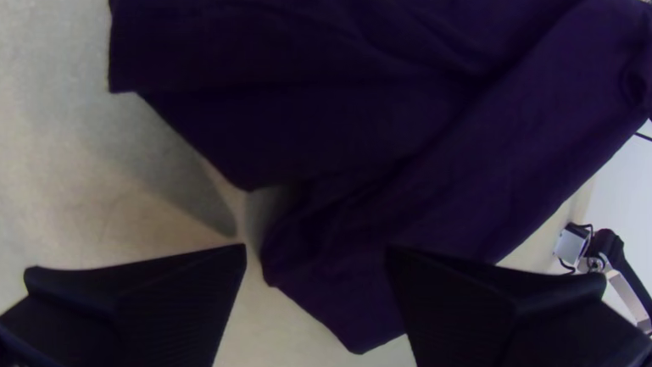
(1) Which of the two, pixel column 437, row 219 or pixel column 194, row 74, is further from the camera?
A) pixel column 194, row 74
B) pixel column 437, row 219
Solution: B)
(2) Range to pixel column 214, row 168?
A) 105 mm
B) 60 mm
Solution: A)
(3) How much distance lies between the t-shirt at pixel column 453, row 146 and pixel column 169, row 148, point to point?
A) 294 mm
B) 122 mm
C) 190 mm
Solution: B)
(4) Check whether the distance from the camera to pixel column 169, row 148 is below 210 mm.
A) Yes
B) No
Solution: A)
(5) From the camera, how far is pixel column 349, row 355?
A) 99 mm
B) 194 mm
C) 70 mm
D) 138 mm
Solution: B)
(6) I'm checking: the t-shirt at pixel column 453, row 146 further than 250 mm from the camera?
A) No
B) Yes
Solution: A)
